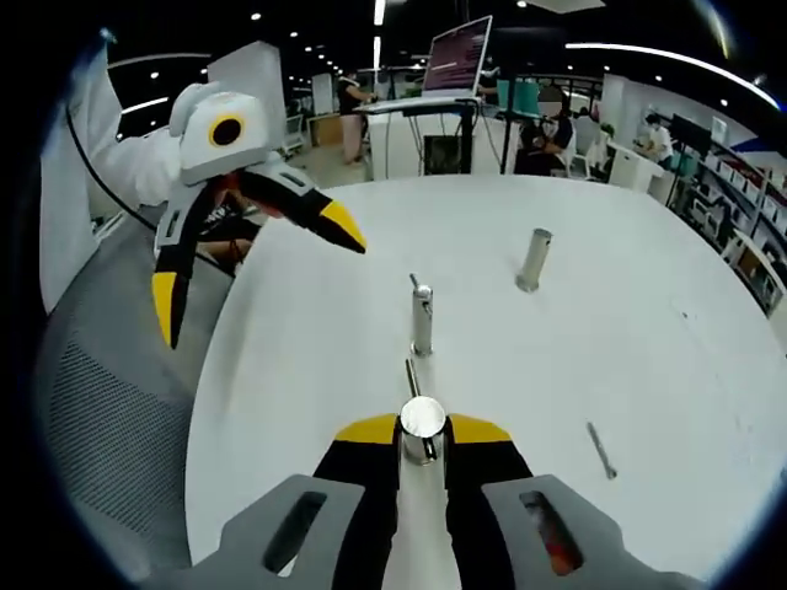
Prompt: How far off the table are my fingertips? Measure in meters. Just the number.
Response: 0.043

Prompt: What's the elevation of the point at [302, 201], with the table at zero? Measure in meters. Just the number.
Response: 0.107

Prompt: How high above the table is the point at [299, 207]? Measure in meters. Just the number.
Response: 0.103

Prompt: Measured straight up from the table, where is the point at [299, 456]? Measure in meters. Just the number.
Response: 0.000

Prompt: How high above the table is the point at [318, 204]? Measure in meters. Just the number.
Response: 0.102

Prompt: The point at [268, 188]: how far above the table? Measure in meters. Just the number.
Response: 0.120

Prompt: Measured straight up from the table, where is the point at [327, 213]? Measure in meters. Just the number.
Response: 0.095

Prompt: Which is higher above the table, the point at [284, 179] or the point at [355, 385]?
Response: point at [284, 179]

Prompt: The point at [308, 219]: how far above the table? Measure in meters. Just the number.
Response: 0.093

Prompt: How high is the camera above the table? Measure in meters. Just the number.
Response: 0.175

